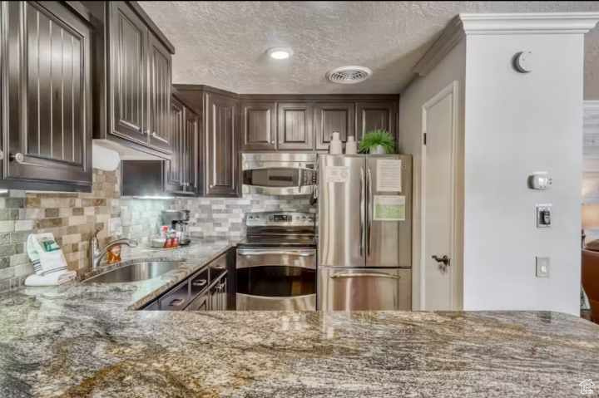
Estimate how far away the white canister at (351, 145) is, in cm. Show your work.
Endpoints: (351, 135), (351, 154)
True size ≈ 15.2 cm
Size in pixels = 154 - 135 = 19 px
Focal length ≈ 320 px
Distance from the camera = focal length × true size / size in pixels = 320 × 15.2 / 19 = 256.0 cm
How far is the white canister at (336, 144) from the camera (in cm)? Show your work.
Endpoints: (336, 131), (335, 154)
True size ≈ 18.0 cm
Size in pixels = √((336 - 335)² + (154 - 131)²) = 23 px
Distance from the camera = focal length × true size / size in pixels = 320 × 18.0 / 23 = 250.4 cm
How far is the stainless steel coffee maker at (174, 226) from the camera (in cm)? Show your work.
Endpoints: (181, 209), (181, 245)
True size ≈ 29.8 cm
Size in pixels = 245 - 209 = 36 px
Distance from the camera = focal length × true size / size in pixels = 320 × 29.8 / 36 = 264.9 cm
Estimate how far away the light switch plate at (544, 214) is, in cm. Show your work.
Endpoints: (543, 204), (543, 227)
True size ≈ 11.1 cm
Size in pixels = 227 - 204 = 23 px
Distance from the camera = focal length × true size / size in pixels = 320 × 11.1 / 23 = 154.4 cm
